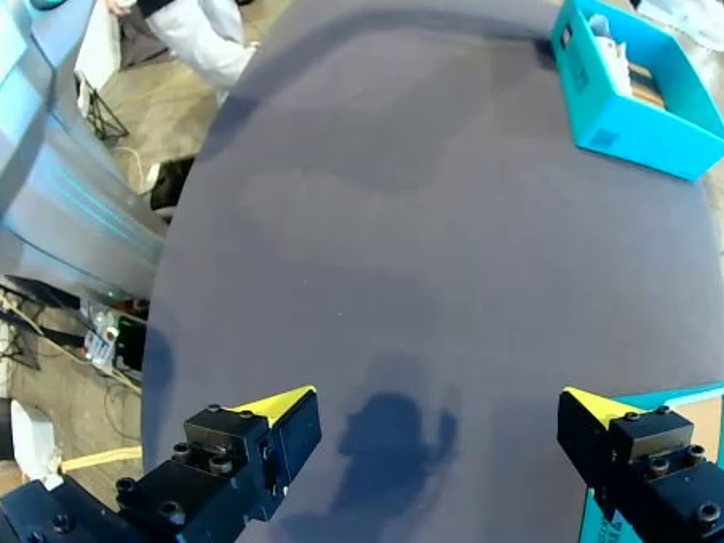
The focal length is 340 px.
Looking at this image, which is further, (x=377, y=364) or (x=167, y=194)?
(x=167, y=194)

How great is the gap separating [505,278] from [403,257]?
0.135 m

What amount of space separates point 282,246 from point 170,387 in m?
0.264

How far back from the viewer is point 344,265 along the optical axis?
0.431m

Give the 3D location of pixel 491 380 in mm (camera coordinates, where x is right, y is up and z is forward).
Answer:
(151, -134, 369)

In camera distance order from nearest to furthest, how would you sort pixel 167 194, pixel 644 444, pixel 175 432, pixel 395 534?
pixel 644 444 < pixel 395 534 < pixel 175 432 < pixel 167 194

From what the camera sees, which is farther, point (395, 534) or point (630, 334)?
point (630, 334)

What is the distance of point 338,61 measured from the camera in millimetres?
555

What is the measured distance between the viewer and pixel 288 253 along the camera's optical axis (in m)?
0.445

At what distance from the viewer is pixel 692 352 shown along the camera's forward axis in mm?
327

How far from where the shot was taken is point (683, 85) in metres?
0.383

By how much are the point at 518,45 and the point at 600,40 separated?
18.2 cm

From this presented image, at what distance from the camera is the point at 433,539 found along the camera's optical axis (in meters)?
0.317

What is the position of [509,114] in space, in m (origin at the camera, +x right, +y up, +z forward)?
(0.234, 0.269, 0.482)

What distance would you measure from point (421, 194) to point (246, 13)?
2.653 metres

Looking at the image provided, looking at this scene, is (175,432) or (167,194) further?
(167,194)

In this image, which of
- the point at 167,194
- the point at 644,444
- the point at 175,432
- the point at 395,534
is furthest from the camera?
the point at 167,194

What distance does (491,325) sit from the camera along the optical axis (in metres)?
0.388

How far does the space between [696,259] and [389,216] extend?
54.2cm

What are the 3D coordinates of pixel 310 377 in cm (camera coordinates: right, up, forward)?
(-6.6, -12.7, 39.5)

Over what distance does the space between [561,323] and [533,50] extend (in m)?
0.577

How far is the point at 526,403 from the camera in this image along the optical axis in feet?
1.162

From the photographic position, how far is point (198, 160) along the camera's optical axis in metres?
0.516
